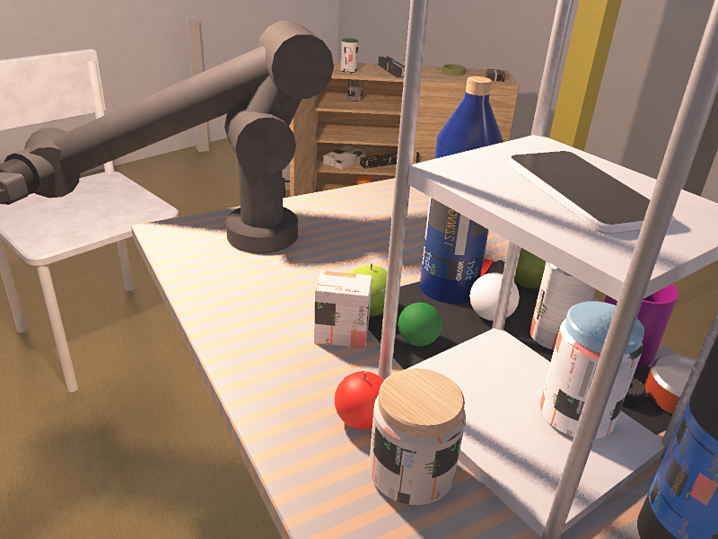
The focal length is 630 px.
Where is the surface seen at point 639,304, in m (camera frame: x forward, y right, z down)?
(0.431, 0.193, 0.024)

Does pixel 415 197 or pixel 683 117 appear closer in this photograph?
pixel 683 117

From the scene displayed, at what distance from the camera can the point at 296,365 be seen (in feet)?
2.550

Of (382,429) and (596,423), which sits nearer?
(596,423)

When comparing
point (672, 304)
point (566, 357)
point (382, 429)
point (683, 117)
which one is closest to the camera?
point (683, 117)

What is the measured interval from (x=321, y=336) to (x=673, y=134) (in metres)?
0.521

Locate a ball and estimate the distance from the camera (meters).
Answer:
(489, 296), 0.840 meters

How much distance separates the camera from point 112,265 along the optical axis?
2.440 m

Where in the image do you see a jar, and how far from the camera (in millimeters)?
(416,436), 560 millimeters

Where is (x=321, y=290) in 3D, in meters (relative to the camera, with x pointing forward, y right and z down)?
(0.772, -0.046, 0.026)

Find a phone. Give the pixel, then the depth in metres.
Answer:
[584, 189], 0.552 metres

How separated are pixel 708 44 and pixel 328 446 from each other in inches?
19.79

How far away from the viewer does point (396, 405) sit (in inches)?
22.58

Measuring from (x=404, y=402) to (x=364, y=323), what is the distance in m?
0.221

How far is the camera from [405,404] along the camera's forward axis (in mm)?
575

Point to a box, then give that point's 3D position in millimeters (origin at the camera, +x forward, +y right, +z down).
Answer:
(342, 309), at (782, -21, 50)

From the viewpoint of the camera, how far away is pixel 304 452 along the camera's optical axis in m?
0.659

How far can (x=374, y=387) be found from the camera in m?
0.667

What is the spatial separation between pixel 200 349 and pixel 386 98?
6.855 ft

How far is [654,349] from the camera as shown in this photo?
801 millimetres

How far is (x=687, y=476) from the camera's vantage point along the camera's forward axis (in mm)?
522
